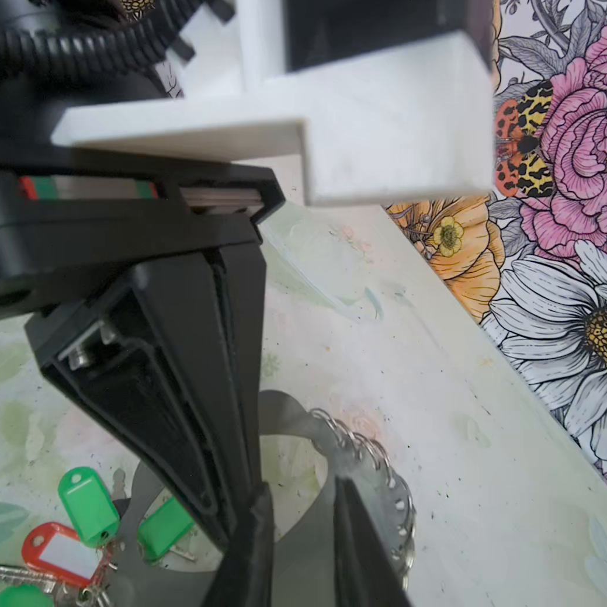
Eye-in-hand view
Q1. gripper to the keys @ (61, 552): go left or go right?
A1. Left.

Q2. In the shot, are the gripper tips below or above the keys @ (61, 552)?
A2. Above.

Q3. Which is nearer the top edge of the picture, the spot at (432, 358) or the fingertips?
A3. The spot at (432, 358).

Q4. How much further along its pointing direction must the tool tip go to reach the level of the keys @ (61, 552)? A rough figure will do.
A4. 3 inches.

